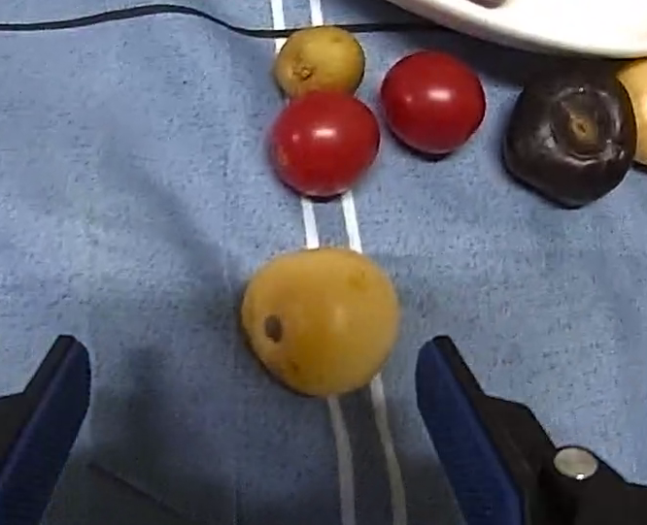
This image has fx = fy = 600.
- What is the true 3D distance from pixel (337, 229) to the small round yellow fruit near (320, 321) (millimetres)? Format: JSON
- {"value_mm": 47}
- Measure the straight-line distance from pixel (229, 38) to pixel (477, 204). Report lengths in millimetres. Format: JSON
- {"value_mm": 98}
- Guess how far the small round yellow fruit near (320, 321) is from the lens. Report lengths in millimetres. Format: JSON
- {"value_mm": 135}
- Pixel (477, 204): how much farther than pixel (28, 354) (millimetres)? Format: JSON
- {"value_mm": 40}
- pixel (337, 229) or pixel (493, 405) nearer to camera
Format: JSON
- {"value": "pixel (493, 405)"}
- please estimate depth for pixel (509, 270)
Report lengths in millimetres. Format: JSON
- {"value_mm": 182}
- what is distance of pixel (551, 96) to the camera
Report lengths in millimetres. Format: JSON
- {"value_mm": 177}
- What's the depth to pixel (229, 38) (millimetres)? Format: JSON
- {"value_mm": 186}
